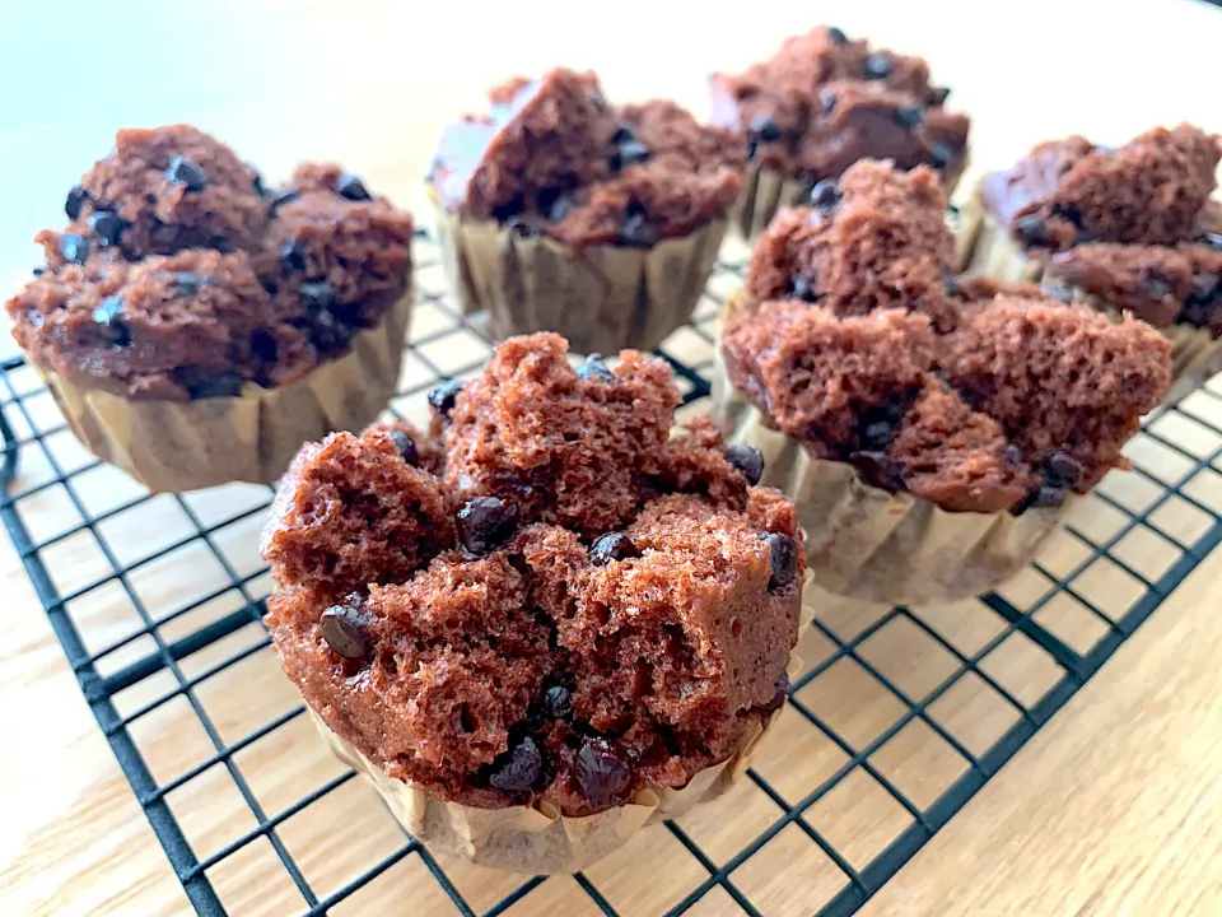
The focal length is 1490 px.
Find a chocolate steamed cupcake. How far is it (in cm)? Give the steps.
Pixel: (539, 605)
Endpoints: (275, 594), (794, 620)
Span in the image = sqrt((794 - 275)^2 + (620 - 594)^2) = 520 px
Physical span ≈ 6.7 cm
Depth = focal length * physical span / span in the image = 1490 * 6.7 / 520 = 19.2 cm
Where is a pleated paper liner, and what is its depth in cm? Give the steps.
Pixel: (542, 820)
Endpoints: (405, 828), (741, 778)
Span in the image = sqrt((741 - 405)^2 + (828 - 778)^2) = 340 px
Physical span ≈ 4.4 cm
Depth = focal length * physical span / span in the image = 1490 * 4.4 / 340 = 19.3 cm
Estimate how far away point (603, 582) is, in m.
0.189
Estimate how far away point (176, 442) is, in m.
0.245
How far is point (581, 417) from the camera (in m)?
0.205
